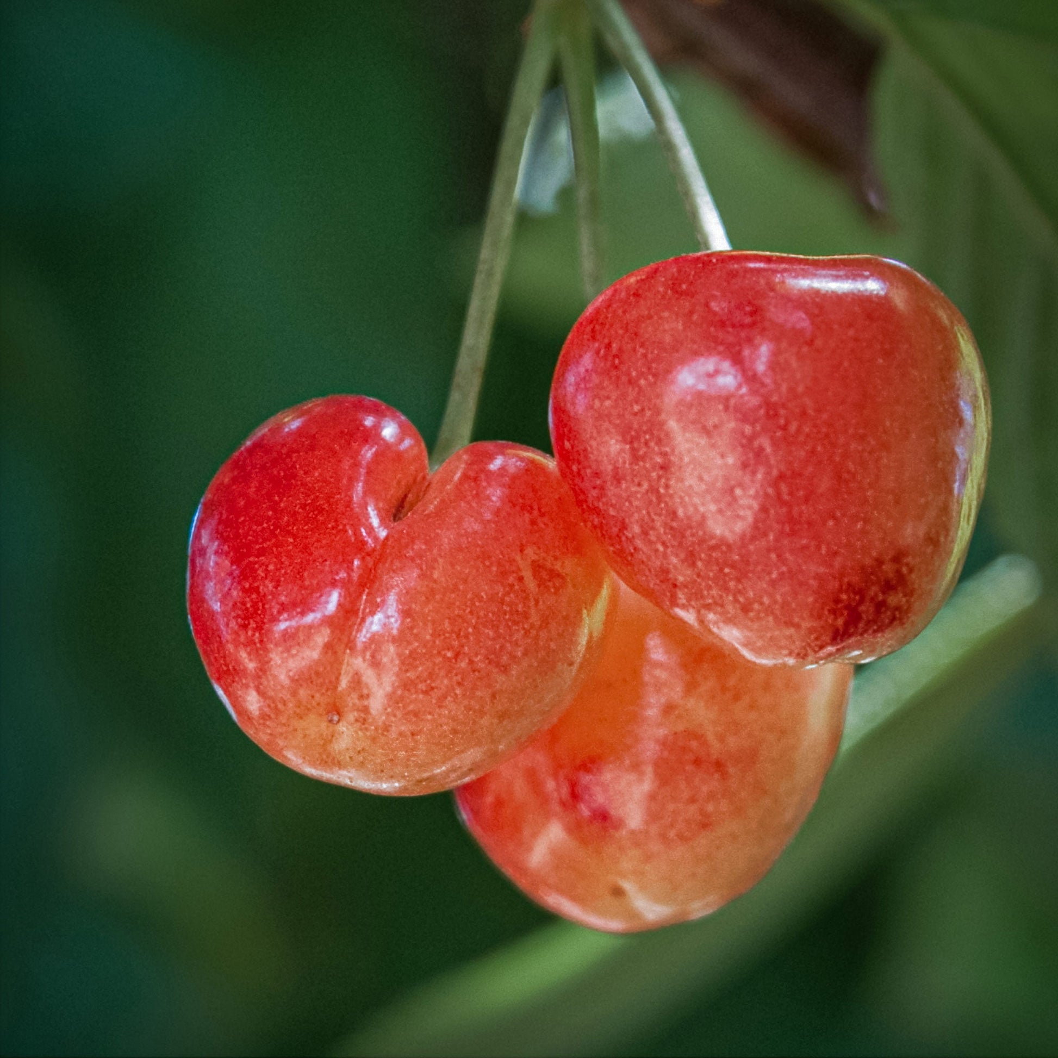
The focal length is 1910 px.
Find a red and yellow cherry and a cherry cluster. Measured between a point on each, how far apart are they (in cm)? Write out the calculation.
Red and yellow cherry: pixel (777, 446), depth ≈ 9.0 cm
Cherry cluster: pixel (612, 576), depth ≈ 10.5 cm
Difference in the image plane ≈ 1.0 cm
Depth difference = 10.5 - 9.0 = 1.5 cm
Straight-line distance = sqrt(difference in the image plane^2 + depth difference^2) = sqrt(1.0^2 + 1.5^2) = 1.8 cm
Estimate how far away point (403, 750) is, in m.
0.098
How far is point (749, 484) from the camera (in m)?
0.090
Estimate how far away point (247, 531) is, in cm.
9.9
